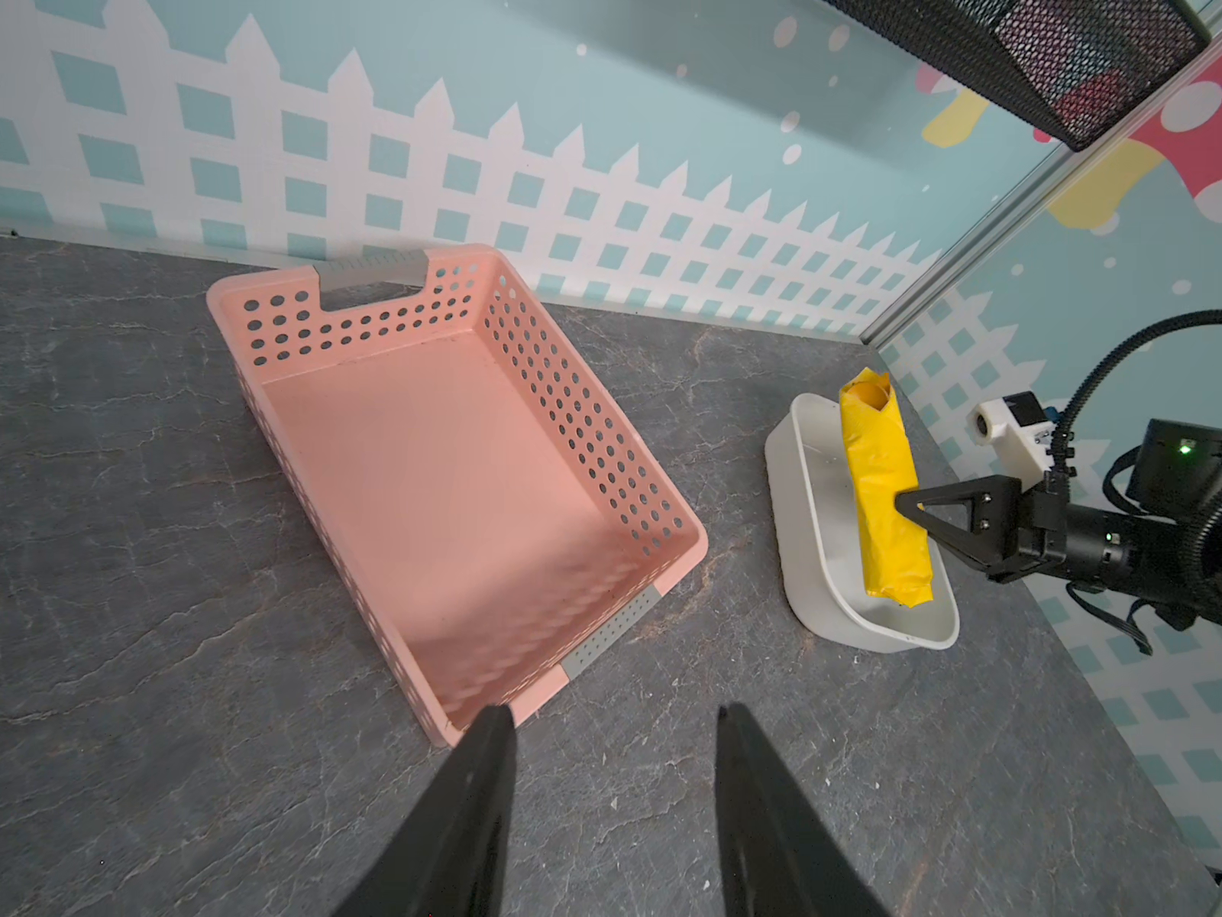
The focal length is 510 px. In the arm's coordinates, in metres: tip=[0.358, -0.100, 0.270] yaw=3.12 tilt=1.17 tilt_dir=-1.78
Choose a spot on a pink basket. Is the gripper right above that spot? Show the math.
Pink basket: at (509, 529)
Where the gripper would land: (413, 829)
Offset right in the picture: about 0.031 m
Offset up in the picture: about 0.177 m
Picture right, in the arm's axes = (cos(yaw), sin(yaw)) = (cos(3.12), sin(3.12)) = (-1.000, 0.022)
Picture up, in the arm's axes = (-sin(yaw), cos(yaw)) = (-0.022, -1.000)
Move = offset right * picture right + offset up * picture up = 0.031 * (-1.000, 0.022) + 0.177 * (-0.022, -1.000) = (-0.035, -0.176) m
Target = tip + move = (0.358, -0.100) + (-0.035, -0.176) = (0.323, -0.276) m
Length of the move = sqrt((-0.035)^2 + (-0.176)^2) = 0.179 m
Lined up (within 0.02 m)? 0.179 >= 0.02, so no
